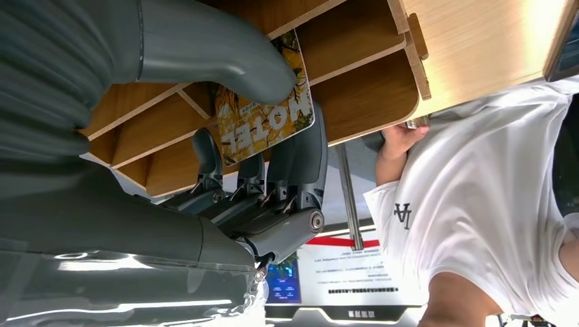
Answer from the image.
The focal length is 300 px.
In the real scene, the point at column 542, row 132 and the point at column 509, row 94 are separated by 10.2 cm, point to point.
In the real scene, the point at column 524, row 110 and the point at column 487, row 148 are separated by 11.1 cm, point to point.
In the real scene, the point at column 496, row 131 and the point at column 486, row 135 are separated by 2.2 cm, point to point.
